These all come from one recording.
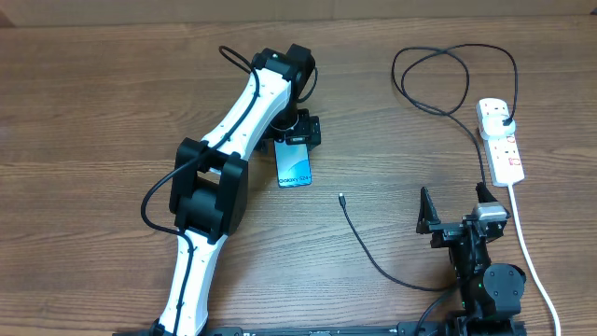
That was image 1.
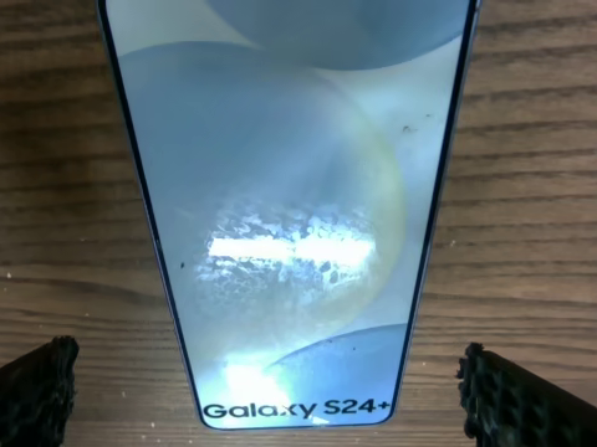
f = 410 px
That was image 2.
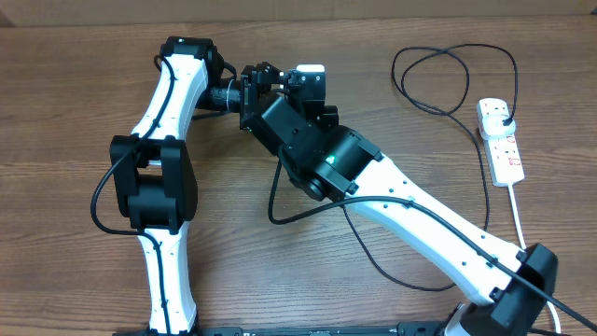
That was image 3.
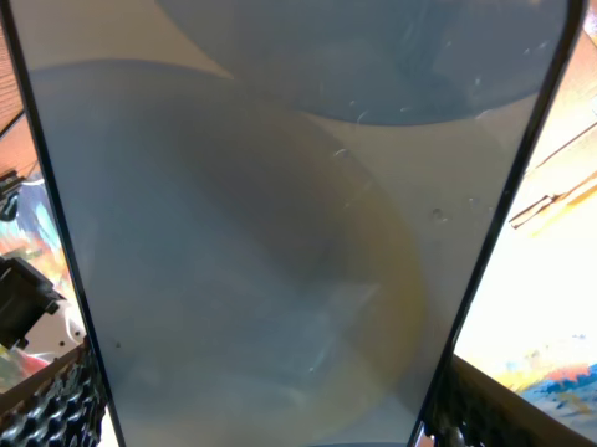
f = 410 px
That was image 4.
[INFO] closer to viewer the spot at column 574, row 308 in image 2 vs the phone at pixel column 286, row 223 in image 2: the phone at pixel column 286, row 223 in image 2
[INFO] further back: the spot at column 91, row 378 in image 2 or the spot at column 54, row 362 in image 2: the spot at column 91, row 378 in image 2
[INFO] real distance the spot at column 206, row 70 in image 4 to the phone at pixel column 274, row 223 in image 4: 2.8 cm
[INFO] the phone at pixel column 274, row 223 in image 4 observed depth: 7.2 cm
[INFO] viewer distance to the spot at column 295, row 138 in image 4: 6.5 cm
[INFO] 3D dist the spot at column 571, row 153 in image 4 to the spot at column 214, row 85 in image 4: 103.1 cm
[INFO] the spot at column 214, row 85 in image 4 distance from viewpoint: 6.1 cm
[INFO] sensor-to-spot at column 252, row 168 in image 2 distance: 9.7 cm
